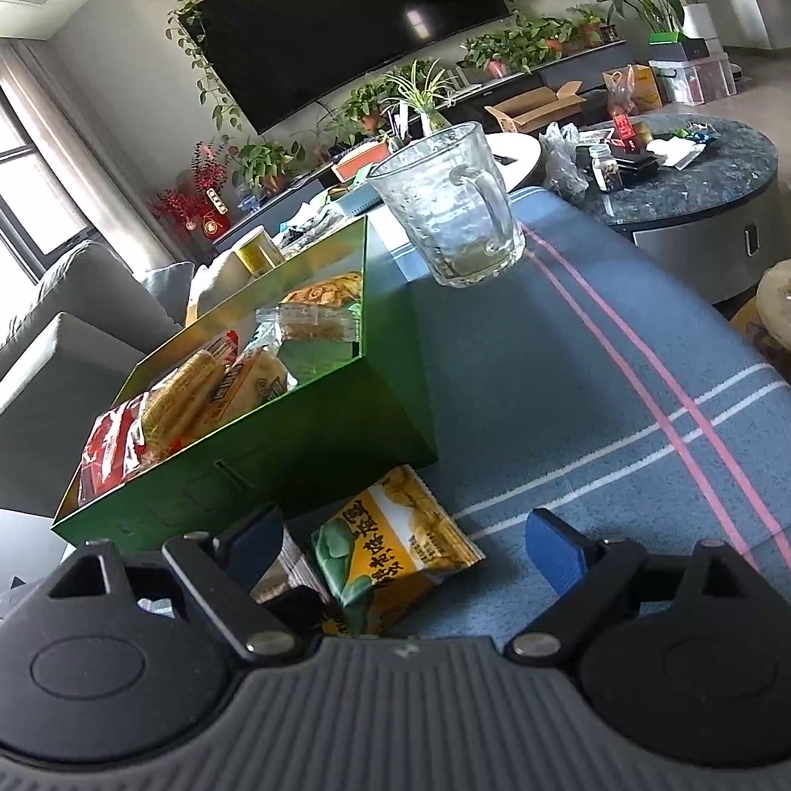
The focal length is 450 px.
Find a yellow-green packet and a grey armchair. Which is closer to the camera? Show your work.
Yellow-green packet: at (390, 545), depth ~ 17.3 cm
Grey armchair: at (19, 418), depth ~ 50.6 cm
Comparison: 17.3 < 50.6
Closer to the camera: yellow-green packet
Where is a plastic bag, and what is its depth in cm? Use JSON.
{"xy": [563, 177], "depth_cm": 71.6}
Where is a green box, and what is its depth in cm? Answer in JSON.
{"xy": [309, 449], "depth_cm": 20.2}
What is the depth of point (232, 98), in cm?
188.3
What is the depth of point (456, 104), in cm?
196.2
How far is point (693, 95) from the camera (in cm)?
158.7
